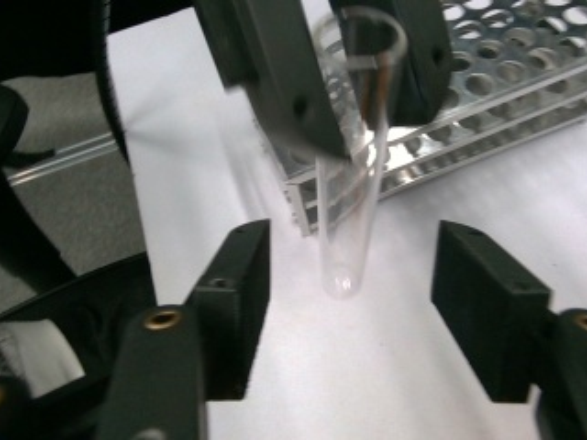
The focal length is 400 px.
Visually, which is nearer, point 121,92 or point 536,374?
point 536,374

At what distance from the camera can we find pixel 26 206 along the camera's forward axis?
127.4 cm

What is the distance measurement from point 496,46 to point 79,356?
1.402ft

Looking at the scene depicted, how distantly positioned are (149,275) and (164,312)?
1.274 ft

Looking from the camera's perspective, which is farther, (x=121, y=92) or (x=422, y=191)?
(x=121, y=92)

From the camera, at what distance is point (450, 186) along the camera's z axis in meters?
0.293

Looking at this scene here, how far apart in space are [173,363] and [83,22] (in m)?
1.373

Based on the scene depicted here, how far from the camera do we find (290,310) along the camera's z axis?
0.267m

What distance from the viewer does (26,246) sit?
488mm

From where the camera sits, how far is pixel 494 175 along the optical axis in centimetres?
29.2

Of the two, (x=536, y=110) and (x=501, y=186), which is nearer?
(x=536, y=110)

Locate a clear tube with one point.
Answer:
(351, 184)

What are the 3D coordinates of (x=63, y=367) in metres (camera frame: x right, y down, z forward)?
(-0.205, 0.132, 0.362)

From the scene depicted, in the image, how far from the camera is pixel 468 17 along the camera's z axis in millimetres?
272

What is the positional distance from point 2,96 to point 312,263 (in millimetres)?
308

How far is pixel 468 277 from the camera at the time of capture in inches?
3.29

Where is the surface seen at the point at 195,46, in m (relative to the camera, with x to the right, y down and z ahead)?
(-0.101, -0.180, 0.416)

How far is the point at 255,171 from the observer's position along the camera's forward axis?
327 millimetres
